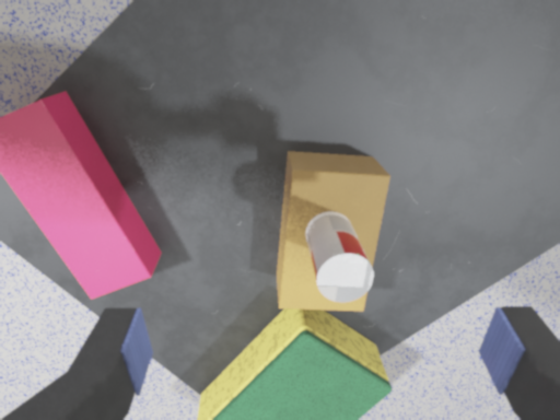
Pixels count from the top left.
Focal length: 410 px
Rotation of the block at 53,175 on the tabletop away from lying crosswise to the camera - 69 deg
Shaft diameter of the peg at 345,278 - 2.4 cm
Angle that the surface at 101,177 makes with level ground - 90 deg
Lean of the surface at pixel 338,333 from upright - 0 deg
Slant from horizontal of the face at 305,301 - 0 deg
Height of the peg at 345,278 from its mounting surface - 4.2 cm
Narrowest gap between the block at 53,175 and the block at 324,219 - 7.0 cm
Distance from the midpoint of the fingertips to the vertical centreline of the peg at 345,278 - 2.5 cm
